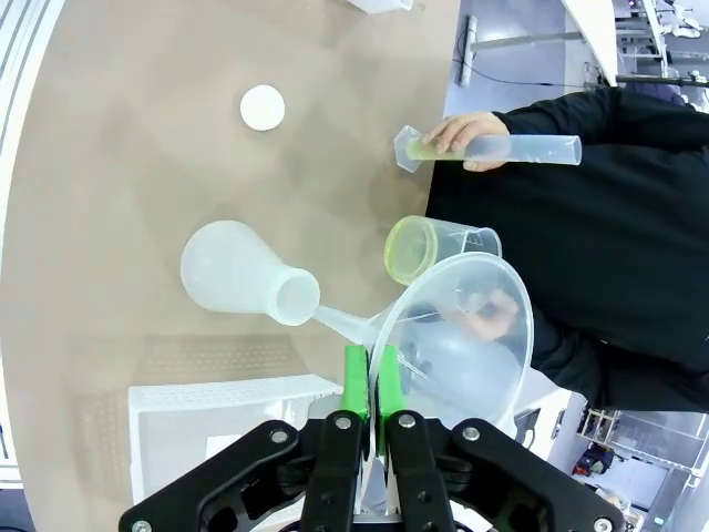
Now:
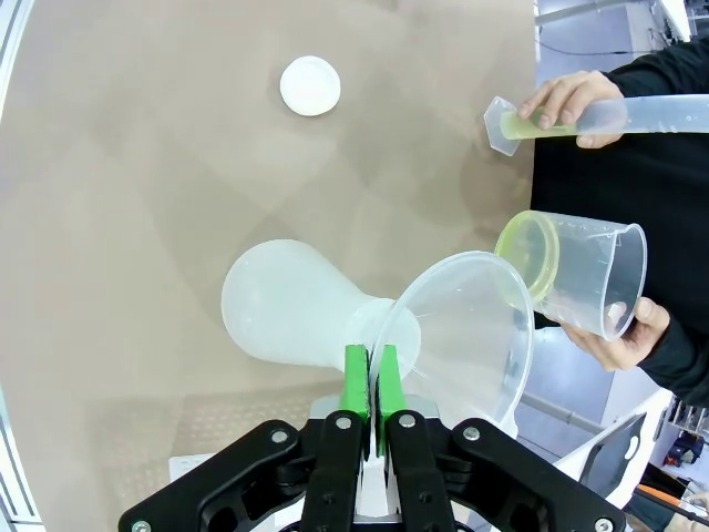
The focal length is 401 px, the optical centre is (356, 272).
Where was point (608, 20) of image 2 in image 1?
[544, 52]
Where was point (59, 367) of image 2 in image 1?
[51, 305]
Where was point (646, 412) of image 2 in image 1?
[540, 408]
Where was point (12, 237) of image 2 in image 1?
[27, 197]
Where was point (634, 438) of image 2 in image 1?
[529, 431]
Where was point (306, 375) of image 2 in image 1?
[238, 328]
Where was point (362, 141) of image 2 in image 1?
[296, 153]
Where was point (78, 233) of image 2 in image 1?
[80, 200]
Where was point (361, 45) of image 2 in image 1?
[305, 79]
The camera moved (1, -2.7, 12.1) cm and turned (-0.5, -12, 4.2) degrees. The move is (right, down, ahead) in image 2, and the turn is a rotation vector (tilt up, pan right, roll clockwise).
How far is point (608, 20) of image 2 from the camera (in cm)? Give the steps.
In image 1: (544, 52)
Lens distortion: too large to triangulate
Depth ≈ 209.4 cm
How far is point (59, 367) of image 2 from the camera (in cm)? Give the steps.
In image 1: (51, 305)
Lens distortion: too large to triangulate
Depth ≈ 25.6 cm
